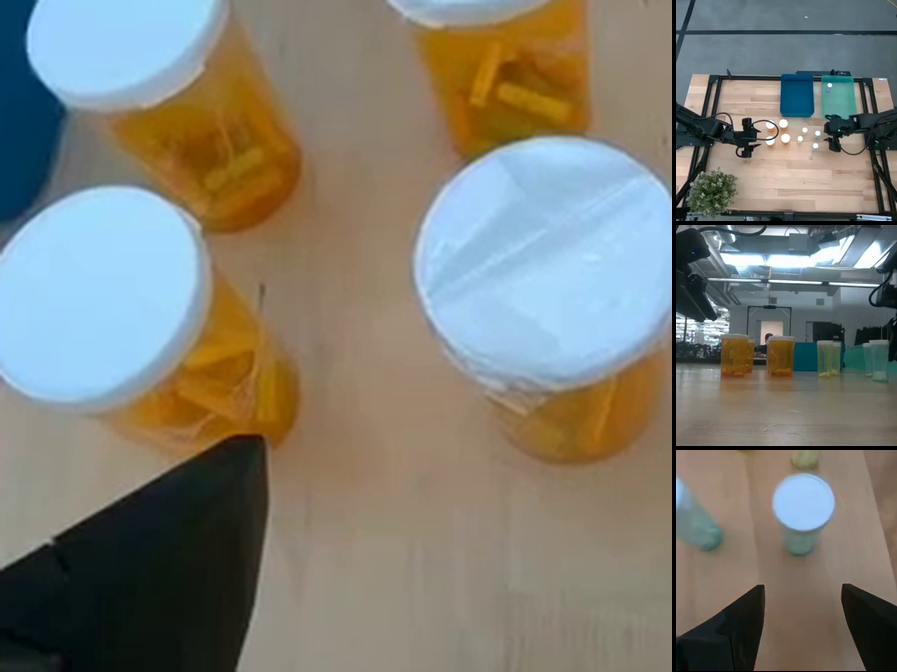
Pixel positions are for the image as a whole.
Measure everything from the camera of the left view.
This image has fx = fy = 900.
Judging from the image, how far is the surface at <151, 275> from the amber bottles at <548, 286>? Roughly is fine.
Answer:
Roughly 7 centimetres.
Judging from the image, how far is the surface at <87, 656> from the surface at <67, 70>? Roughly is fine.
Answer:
Roughly 16 centimetres.
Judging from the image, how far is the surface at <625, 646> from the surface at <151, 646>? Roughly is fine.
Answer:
Roughly 13 centimetres.
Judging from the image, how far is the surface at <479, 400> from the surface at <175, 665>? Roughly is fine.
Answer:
Roughly 14 centimetres.
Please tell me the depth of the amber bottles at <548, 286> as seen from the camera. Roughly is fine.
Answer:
Roughly 14 centimetres.
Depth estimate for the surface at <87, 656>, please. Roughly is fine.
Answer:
Roughly 7 centimetres.
